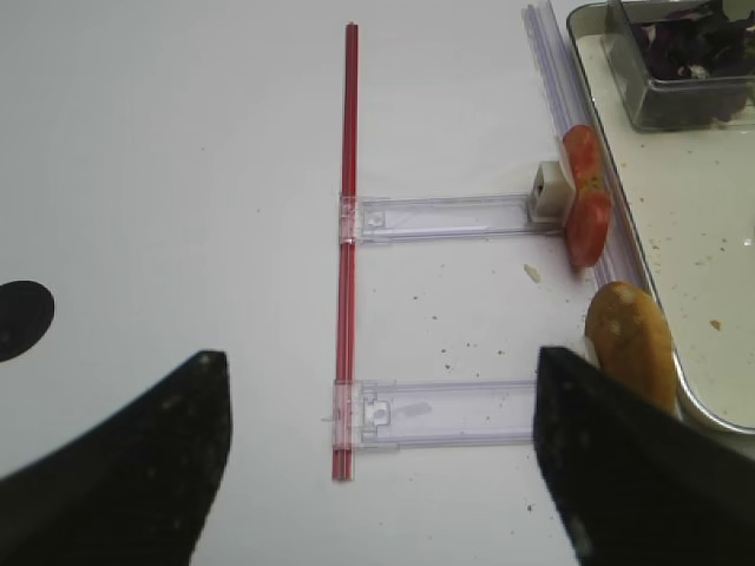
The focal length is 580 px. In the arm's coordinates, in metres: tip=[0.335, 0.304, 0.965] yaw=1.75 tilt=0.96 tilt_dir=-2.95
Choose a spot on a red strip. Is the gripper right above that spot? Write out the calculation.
Red strip: pixel (346, 236)
Spot straight below the gripper: (387, 537)
Offset right in the image ≈ -0.026 m
Offset up in the image ≈ 0.189 m
Image right, in the arm's axes = (cos(yaw), sin(yaw)) = (cos(1.75), sin(1.75)) = (-0.178, 0.984)
Image up, in the arm's axes = (-sin(yaw), cos(yaw)) = (-0.984, -0.178)
Move = offset right * image right + offset up * image up = -0.026 * (-0.178, 0.984) + 0.189 * (-0.984, -0.178) = (-0.181, -0.059) m
New position = tip + move = (0.335, 0.304) + (-0.181, -0.059) = (0.154, 0.245) m
Distance to move = sqrt((-0.181)^2 + (-0.059)^2) = 0.190 m
Lined up (within 0.02 m)? 0.190 >= 0.02, so no
